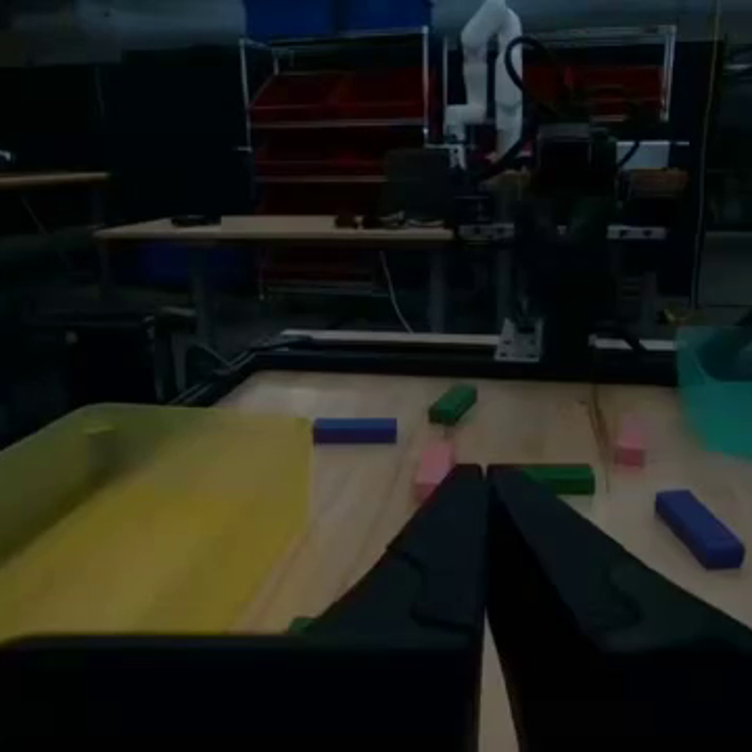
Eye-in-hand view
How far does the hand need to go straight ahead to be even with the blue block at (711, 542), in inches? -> 10.6 inches
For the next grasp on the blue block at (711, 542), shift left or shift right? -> Right
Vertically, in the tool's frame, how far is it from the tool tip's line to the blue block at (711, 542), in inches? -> Down: 7.2 inches
